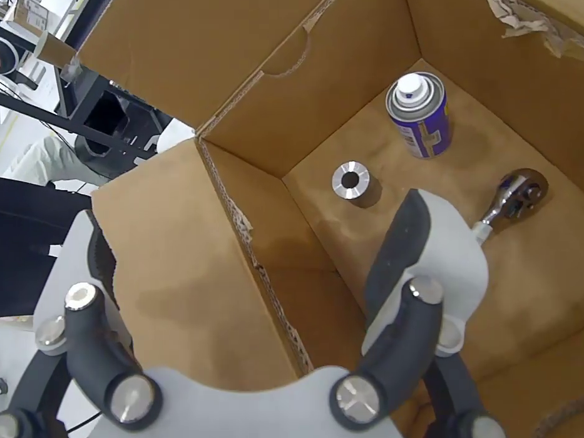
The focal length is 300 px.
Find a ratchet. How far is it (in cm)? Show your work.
Pixel: (517, 196)
Edges: (495, 194), (520, 217)
Apparent size = √((520 - 495)² + (217 - 194)²) = 34 px
Actual size ≈ 2.8 cm
Distance from the camera = focal length · actual size / apparent size = 300 · 2.8 / 34 = 24.7 cm
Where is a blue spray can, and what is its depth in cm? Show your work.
Pixel: (422, 119)
Edges: (391, 119), (448, 112)
Apparent size = √((448 - 391)² + (119 - 112)²) = 57 px
Actual size ≈ 4.8 cm
Distance from the camera = focal length · actual size / apparent size = 300 · 4.8 / 57 = 25.3 cm
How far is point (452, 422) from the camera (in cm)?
6.7
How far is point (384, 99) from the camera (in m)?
0.35
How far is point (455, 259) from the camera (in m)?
0.08
